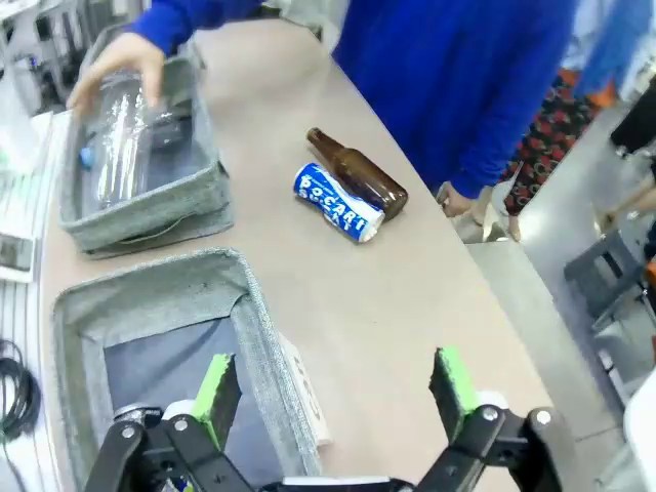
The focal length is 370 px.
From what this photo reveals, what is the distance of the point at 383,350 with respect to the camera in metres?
0.415

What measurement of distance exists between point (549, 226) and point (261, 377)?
1.880 m

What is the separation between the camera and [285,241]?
48.3 cm

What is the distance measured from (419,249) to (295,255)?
171mm

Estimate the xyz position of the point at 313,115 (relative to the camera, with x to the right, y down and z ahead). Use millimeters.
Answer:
(-28, -254, 642)

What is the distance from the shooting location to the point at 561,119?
1078mm

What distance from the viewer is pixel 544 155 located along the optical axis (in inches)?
48.63

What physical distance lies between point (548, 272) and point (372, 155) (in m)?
1.420

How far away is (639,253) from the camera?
1251 mm

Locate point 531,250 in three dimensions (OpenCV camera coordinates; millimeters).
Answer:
(997, -20, 1633)

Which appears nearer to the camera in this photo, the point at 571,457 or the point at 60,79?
the point at 571,457

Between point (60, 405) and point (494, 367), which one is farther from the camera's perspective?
point (494, 367)

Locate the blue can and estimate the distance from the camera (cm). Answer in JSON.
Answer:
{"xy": [338, 201], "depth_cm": 47.9}

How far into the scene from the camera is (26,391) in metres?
0.410

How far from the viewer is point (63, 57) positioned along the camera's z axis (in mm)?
1663

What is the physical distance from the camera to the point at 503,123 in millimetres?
614

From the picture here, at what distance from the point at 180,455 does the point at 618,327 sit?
2030 millimetres

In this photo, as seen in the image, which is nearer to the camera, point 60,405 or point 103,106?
point 60,405
